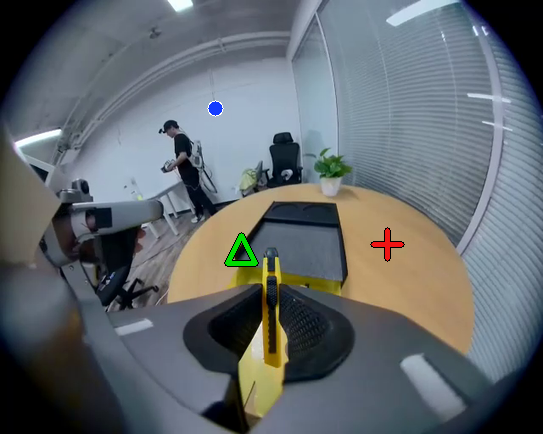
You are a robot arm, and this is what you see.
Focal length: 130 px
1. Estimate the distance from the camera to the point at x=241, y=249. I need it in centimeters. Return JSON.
{"result_cm": 26}
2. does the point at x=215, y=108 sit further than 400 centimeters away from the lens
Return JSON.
{"result": false}
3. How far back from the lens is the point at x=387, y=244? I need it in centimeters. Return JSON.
{"result_cm": 30}
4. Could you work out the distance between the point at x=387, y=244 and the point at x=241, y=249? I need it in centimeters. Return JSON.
{"result_cm": 41}
